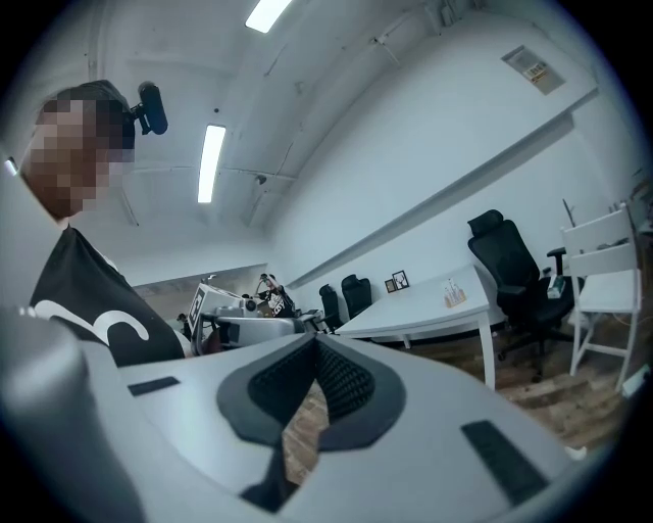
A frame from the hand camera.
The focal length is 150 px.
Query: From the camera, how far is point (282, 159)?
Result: about 2.09m
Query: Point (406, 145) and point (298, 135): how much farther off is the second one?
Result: about 0.52m
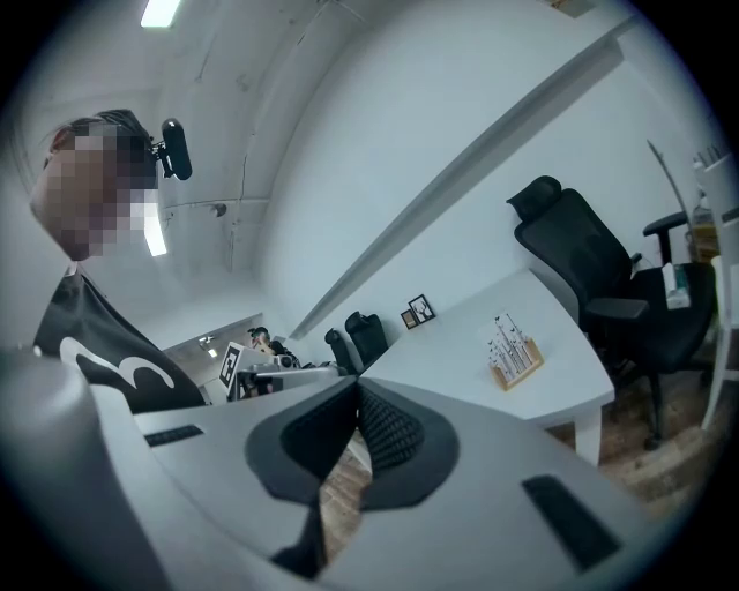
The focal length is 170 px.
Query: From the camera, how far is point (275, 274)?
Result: about 2.39m
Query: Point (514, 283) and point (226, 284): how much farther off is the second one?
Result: about 1.86m
